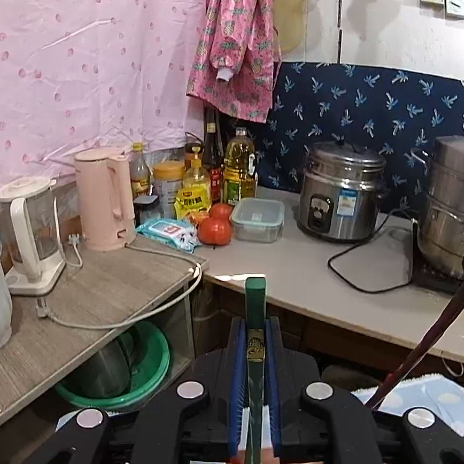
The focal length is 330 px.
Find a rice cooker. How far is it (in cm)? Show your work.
Pixel: (339, 203)
Edge pixels: (302, 185), (378, 197)
Size in the image = √((378 − 302)² + (197 − 185)²) = 77 px
Actual size ≈ 21.8 cm
Depth = focal length × actual size ÷ size in the image = 330 × 21.8 ÷ 77 = 93.4 cm
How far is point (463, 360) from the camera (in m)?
0.537
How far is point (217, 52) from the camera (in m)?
0.917
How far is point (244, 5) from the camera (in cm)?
87.8
